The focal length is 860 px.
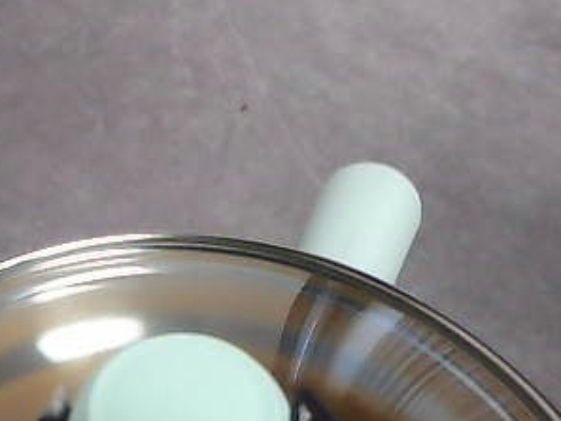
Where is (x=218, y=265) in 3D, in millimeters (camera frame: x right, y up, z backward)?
(-14, -12, -188)

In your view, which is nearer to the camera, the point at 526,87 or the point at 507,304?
the point at 507,304

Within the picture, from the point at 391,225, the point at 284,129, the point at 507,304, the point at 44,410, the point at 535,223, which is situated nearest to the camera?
the point at 44,410

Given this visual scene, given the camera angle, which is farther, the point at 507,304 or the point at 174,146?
the point at 174,146

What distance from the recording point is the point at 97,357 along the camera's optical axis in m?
0.18

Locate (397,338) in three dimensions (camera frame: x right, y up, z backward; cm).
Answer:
(2.4, -2.7, -18.1)

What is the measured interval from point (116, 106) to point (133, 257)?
1.024ft

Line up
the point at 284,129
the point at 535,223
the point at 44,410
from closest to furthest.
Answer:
1. the point at 44,410
2. the point at 535,223
3. the point at 284,129

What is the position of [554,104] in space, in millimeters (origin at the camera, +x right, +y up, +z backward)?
(158, 62, -525)

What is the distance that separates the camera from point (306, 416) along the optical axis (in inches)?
4.38

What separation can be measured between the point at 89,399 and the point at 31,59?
0.44 meters

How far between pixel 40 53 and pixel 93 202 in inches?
5.54

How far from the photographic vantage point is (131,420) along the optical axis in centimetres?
10.2

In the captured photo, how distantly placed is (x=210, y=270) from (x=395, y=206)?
0.314 feet

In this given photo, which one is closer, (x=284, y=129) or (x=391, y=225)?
(x=391, y=225)

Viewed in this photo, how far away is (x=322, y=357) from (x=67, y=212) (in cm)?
26.4

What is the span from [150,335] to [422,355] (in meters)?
0.06

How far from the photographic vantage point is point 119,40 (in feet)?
1.75

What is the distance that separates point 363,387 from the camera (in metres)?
0.18

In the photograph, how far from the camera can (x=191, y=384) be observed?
0.11 metres

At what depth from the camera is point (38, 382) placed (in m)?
0.17

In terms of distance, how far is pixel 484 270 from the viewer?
1.369 ft

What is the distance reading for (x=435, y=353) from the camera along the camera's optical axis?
17.9 cm
